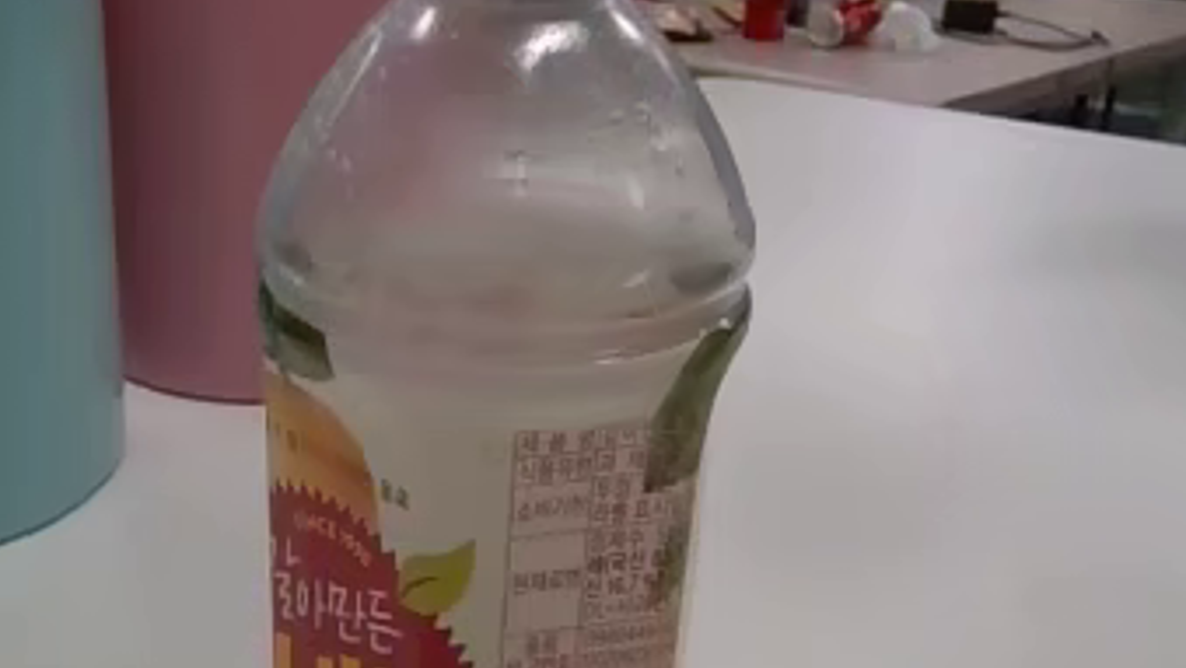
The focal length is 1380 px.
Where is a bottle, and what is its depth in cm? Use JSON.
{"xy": [505, 295], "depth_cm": 16.1}
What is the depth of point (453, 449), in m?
0.17
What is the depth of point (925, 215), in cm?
71.7
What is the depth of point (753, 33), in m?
1.72
